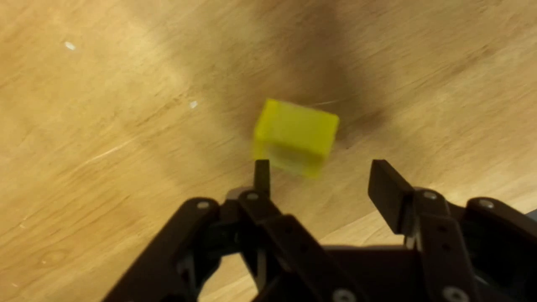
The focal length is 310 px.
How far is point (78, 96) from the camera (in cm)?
19.2
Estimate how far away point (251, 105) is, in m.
0.199
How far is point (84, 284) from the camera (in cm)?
26.2
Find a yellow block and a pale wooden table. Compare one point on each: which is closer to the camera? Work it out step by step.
Yellow block: at (296, 130), depth ≈ 16.6 cm
Pale wooden table: at (105, 234), depth ≈ 24.0 cm
Depths: 16.6 < 24.0
Answer: yellow block
